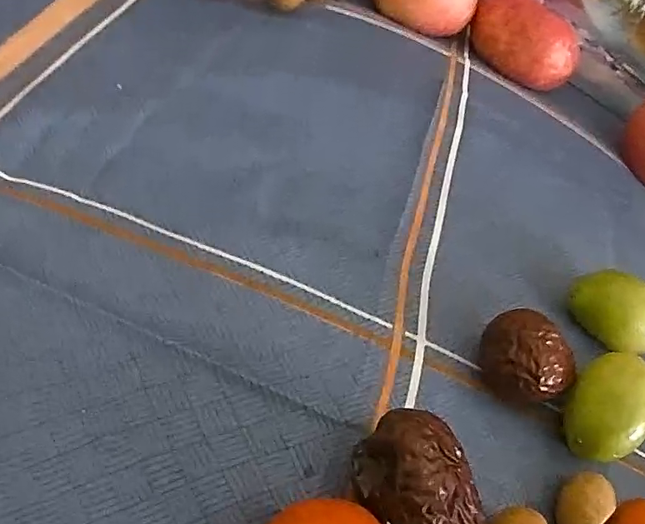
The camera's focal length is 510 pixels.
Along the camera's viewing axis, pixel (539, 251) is 235 millimeters out.
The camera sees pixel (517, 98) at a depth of 314 millimeters.
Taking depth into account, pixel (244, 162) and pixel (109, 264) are 72 millimeters apart.
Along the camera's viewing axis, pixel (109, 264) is 166 millimeters out.
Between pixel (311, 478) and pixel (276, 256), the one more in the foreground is pixel (311, 478).
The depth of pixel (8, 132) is 188 millimeters.
